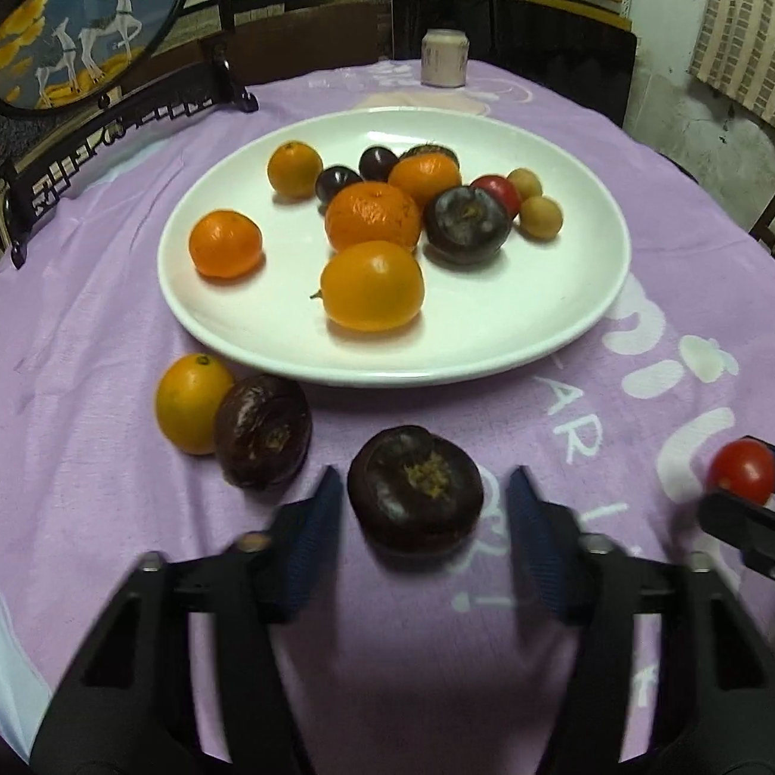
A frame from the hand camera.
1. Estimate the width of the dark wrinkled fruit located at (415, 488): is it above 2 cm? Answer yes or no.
Yes.
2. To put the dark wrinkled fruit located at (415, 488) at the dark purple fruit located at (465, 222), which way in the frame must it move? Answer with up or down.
Up.
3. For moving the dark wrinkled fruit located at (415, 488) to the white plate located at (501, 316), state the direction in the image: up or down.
Up.
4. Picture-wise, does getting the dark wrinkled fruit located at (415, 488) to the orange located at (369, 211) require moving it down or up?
Up.
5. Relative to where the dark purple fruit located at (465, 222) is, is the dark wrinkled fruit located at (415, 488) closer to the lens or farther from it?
Closer.
